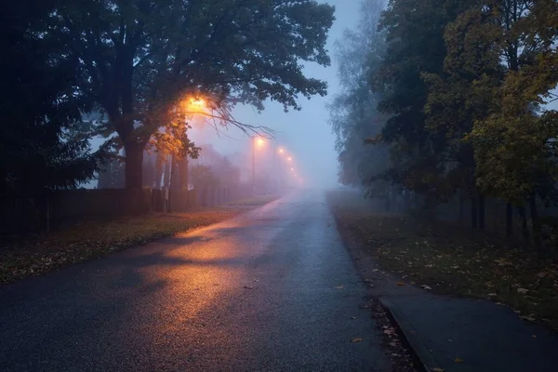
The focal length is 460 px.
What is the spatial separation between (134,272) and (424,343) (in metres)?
6.47

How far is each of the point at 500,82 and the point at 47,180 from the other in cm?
1377

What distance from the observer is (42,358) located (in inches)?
191

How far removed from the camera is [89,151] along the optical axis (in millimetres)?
16641

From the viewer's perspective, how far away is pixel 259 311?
6.77m

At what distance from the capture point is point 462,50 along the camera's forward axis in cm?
1382

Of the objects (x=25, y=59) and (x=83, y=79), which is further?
(x=83, y=79)

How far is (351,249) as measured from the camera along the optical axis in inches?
534

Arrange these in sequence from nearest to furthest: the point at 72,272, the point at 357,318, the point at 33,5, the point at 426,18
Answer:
1. the point at 357,318
2. the point at 72,272
3. the point at 33,5
4. the point at 426,18

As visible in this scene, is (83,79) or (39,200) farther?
(83,79)

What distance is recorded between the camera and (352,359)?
4922 millimetres

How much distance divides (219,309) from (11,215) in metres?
10.3

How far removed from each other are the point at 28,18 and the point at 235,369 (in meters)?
13.6

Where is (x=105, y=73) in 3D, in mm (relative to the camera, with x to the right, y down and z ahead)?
(-8047, -5200, 21406)

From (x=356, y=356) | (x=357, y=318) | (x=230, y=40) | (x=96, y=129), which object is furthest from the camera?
(x=96, y=129)

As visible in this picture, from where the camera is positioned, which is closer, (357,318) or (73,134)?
(357,318)

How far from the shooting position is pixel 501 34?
12.2 meters

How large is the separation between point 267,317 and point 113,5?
20184 mm

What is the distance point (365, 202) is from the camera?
153ft

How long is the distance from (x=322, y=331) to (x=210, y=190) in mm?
34271

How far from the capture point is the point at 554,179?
1136cm

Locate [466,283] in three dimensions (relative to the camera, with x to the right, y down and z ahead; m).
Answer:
(3.33, 1.73, 8.20)

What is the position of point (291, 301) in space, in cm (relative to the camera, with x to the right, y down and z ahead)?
(20, 184, 734)
